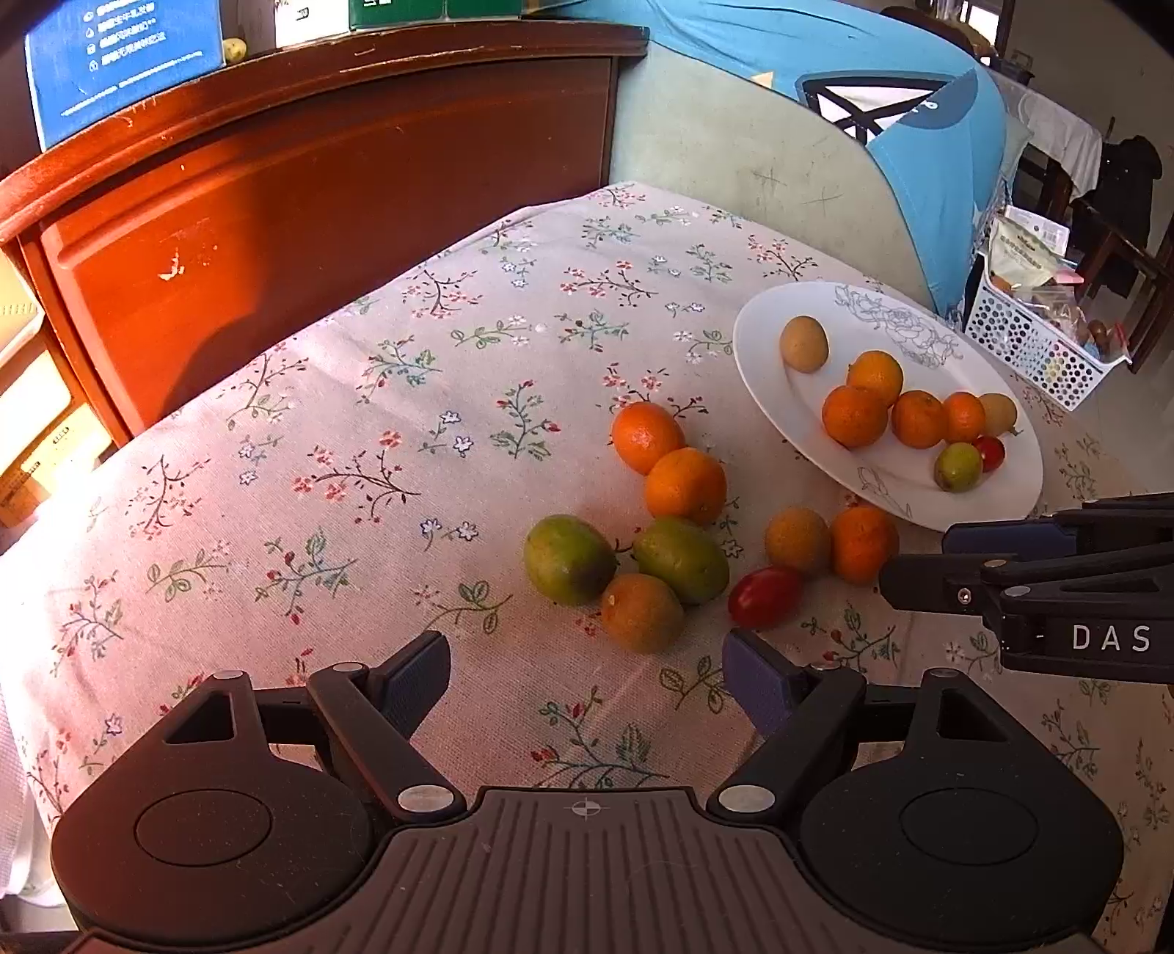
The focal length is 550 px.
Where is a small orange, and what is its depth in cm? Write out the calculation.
Pixel: (687, 481)
Opposite edges: (645, 478), (726, 490)
Apparent span = sqrt((726 - 645)^2 + (490 - 478)^2) = 82 px
Real span: about 3.2 cm
Depth = focal length * real span / apparent span = 550 * 3.2 / 82 = 21.5 cm
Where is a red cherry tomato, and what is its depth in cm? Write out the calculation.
Pixel: (768, 594)
Opposite edges: (765, 568), (765, 628)
Apparent span = 628 - 568 = 60 px
Real span: about 2.2 cm
Depth = focal length * real span / apparent span = 550 * 2.2 / 60 = 20.2 cm
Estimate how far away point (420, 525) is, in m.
0.211
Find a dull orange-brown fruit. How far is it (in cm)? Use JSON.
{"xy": [866, 538], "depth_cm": 19.3}
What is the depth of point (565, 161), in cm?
39.1
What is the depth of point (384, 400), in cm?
25.4
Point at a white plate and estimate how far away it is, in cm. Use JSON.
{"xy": [890, 475], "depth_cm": 23.6}
